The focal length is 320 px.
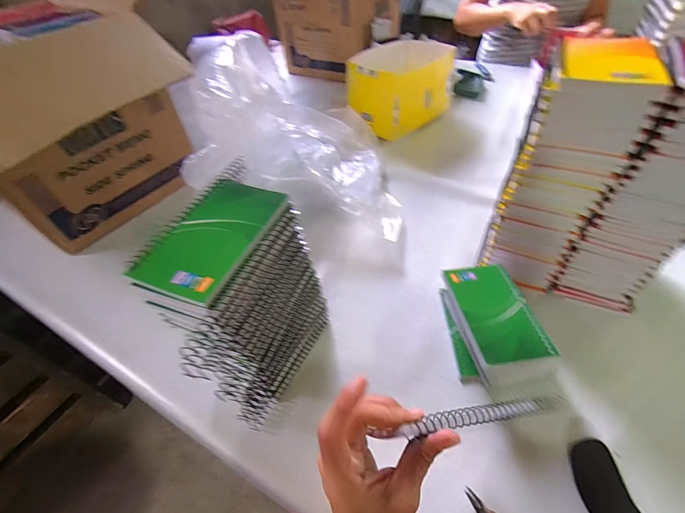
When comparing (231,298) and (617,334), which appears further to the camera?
(617,334)

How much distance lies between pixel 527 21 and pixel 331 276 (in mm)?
890

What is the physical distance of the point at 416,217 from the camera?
57.5cm

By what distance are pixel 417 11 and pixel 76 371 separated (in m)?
2.105

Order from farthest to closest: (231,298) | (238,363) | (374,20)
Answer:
(374,20)
(238,363)
(231,298)

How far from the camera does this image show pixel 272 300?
1.025 feet

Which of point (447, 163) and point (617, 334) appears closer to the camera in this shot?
point (617, 334)

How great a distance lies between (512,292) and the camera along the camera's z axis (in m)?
0.388

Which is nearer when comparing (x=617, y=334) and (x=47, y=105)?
(x=617, y=334)

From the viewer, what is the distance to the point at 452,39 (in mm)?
2039

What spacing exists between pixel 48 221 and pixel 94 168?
0.108m

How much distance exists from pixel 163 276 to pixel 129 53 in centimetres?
67.5

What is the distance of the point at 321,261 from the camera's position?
0.520 metres

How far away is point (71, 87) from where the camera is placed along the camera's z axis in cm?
57.2

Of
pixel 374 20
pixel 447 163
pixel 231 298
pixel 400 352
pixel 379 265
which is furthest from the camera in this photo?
pixel 374 20

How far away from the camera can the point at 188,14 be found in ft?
4.059

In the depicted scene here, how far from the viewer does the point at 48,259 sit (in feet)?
2.348

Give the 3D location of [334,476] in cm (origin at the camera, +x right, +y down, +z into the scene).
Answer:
(-0.5, 13.6, 19.9)

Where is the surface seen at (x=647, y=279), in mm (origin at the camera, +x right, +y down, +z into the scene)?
(371, 28, 393)

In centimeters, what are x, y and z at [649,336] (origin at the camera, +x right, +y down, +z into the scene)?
(39.9, 10.4, 42.0)

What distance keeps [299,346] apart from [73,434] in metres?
1.140

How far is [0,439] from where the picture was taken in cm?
94.4

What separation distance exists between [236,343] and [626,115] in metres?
0.395
